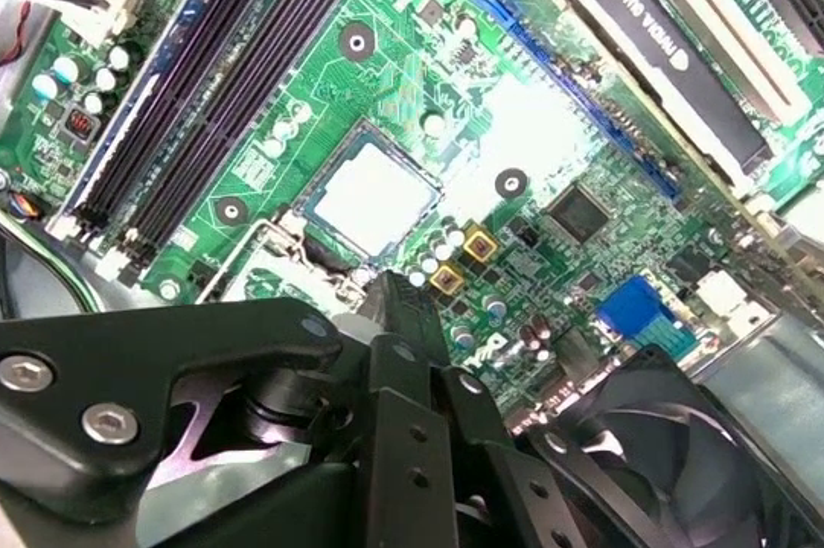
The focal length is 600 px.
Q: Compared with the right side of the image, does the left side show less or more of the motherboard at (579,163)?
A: Less
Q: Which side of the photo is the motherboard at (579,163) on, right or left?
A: Right
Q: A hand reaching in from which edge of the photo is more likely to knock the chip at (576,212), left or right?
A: Right
